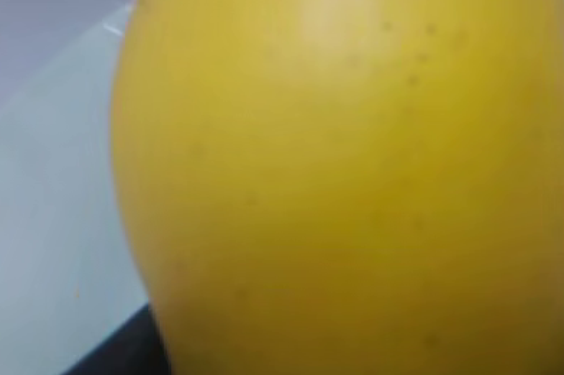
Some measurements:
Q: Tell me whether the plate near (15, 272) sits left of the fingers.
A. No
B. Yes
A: B
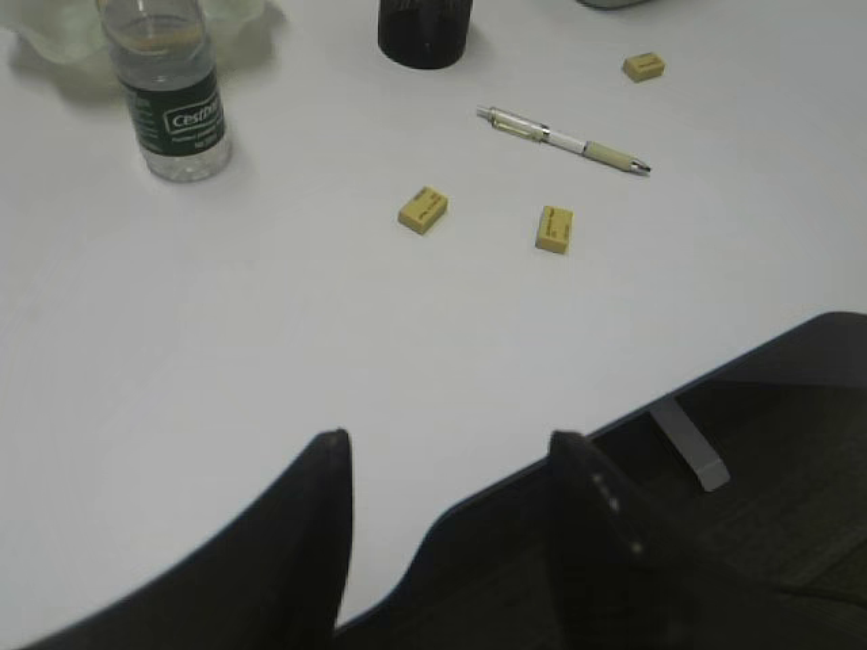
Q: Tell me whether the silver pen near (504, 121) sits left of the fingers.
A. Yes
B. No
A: B
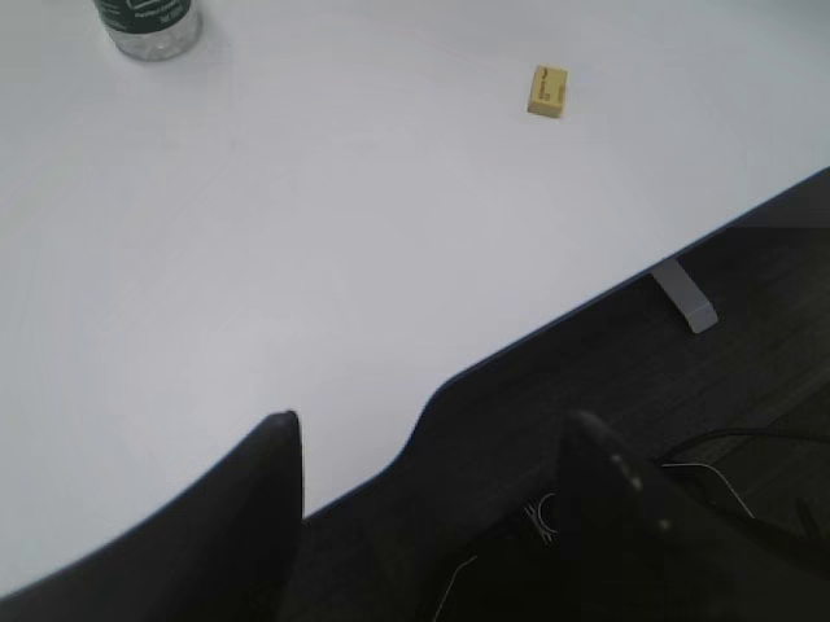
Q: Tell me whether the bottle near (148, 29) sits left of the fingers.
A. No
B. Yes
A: B
